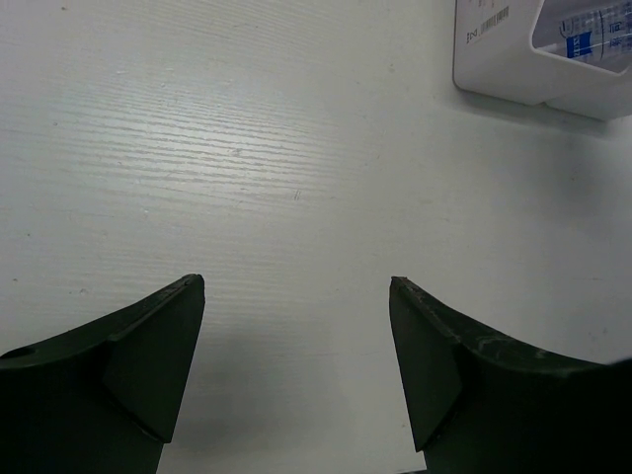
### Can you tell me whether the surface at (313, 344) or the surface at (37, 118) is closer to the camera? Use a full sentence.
Of the surface at (313, 344) and the surface at (37, 118), the one in front from the camera's view is the surface at (37, 118).

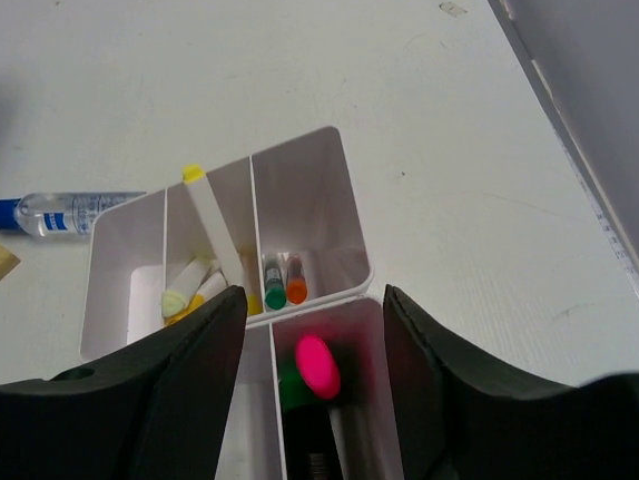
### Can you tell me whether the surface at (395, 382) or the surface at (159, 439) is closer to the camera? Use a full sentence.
Of the surface at (395, 382) and the surface at (159, 439), the one in front from the camera's view is the surface at (159, 439).

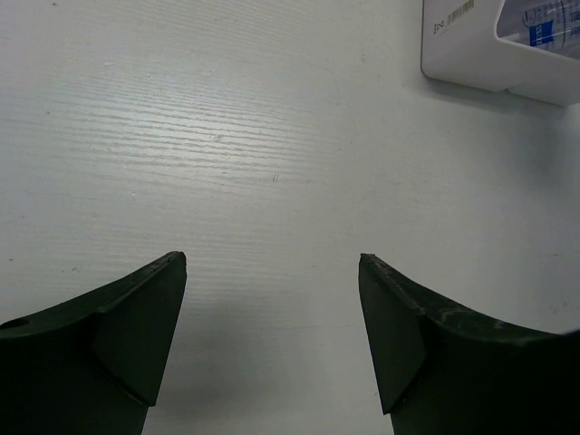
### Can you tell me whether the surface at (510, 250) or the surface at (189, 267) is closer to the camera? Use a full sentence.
Of the surface at (510, 250) and the surface at (189, 267), the one in front from the camera's view is the surface at (189, 267).

